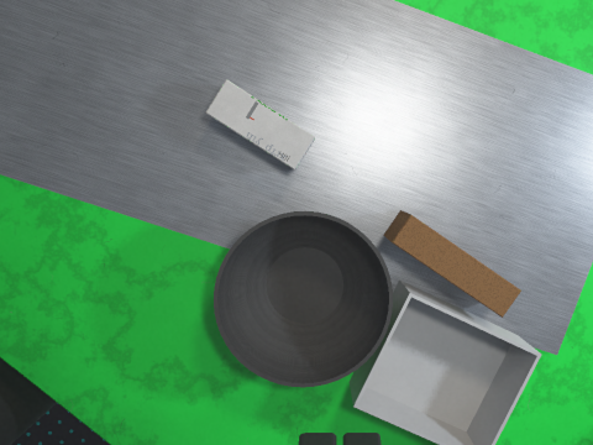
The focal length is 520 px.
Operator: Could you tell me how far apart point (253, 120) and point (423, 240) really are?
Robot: 15.4 cm
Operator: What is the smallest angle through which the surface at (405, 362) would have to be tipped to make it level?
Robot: 0 degrees
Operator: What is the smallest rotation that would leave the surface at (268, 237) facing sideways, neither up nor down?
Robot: 37 degrees
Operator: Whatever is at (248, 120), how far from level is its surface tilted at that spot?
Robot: 0 degrees
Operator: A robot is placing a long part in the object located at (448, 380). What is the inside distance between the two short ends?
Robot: 10.8 cm
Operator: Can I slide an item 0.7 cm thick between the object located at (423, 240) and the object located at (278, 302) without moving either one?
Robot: Yes
